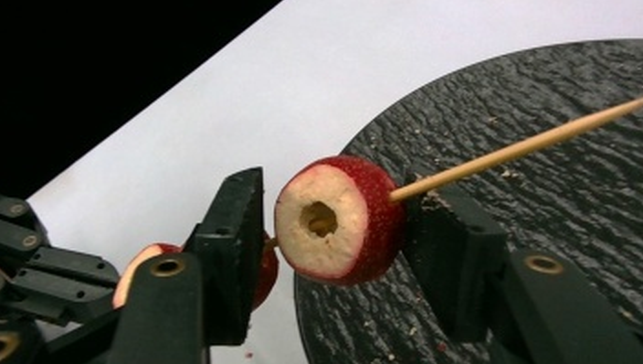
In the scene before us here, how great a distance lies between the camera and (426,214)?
8.8cm

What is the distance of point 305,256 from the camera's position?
0.092 meters

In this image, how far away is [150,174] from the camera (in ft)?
1.145

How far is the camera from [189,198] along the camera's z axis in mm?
302

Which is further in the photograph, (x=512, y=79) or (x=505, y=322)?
(x=512, y=79)

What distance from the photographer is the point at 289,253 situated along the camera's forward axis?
0.308 feet

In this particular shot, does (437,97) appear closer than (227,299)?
No

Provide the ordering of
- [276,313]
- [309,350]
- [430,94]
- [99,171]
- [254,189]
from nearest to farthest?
[254,189] < [309,350] < [276,313] < [430,94] < [99,171]

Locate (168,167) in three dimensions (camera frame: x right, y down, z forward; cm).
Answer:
(-13.4, -1.3, 34.4)

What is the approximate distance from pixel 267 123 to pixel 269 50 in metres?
0.122

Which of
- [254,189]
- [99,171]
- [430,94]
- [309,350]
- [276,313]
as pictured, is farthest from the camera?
[99,171]

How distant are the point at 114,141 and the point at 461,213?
0.433 m

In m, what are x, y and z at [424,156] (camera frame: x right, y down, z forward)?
(0.053, -0.013, 0.207)

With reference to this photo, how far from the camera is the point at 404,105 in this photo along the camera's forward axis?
0.224 meters

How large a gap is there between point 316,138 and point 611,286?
0.614ft

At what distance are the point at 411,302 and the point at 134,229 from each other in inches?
9.22

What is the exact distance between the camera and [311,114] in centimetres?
30.3

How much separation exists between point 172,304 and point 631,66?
21.2cm

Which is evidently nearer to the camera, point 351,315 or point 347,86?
point 351,315

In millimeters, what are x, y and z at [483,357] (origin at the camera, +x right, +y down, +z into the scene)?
(56, 61, 140)

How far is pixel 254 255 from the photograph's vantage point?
3.52 inches

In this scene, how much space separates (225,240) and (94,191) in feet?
1.197

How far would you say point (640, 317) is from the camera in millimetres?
130
